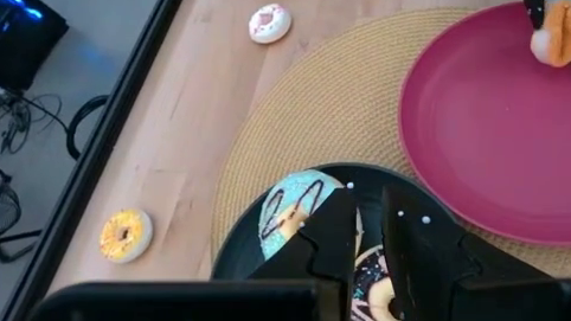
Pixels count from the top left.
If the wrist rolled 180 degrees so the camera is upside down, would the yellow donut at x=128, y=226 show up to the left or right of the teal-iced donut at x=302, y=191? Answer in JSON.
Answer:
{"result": "right"}
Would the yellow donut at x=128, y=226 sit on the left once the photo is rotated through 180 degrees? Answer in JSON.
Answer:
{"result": "no"}
